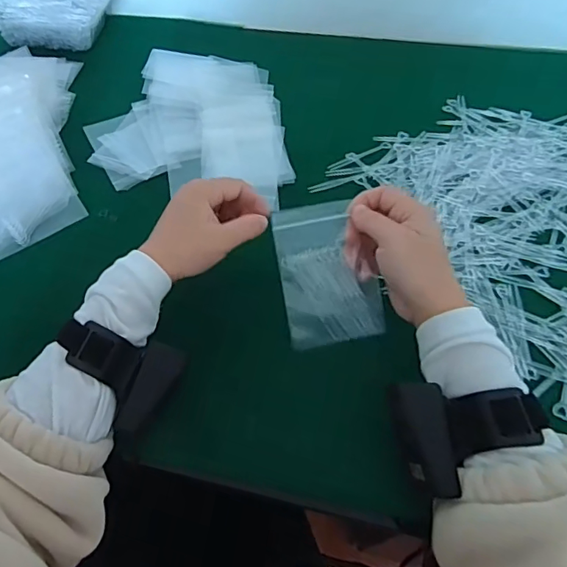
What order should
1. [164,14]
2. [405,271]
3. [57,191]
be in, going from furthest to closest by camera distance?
[164,14], [57,191], [405,271]

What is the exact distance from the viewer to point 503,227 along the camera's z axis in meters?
0.530

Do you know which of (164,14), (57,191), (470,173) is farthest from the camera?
(164,14)

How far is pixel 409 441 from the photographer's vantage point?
14.55 inches

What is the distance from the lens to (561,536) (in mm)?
325

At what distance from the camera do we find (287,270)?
1.392 ft

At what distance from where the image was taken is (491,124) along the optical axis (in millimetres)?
610

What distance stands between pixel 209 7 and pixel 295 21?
5.36 inches

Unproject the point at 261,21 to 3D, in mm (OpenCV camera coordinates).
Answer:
(-37, -411, 732)

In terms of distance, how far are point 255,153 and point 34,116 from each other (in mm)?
252

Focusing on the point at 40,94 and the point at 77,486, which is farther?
the point at 40,94

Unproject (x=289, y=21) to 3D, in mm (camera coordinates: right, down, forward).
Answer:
(6, -406, 733)

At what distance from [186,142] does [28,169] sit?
7.13 inches

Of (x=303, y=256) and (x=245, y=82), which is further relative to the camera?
(x=245, y=82)

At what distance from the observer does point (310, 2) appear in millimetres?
713

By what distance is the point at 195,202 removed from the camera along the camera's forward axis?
1.258 feet

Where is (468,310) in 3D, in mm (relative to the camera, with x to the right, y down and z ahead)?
(125, 15, 391)

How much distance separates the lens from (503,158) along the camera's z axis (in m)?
0.576

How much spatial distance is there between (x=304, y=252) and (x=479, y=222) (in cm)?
20.4

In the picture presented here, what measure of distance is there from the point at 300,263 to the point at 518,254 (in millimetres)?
222

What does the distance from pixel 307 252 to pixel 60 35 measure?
48.0 centimetres

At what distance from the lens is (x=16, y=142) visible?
464 mm

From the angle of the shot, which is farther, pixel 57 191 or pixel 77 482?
pixel 57 191
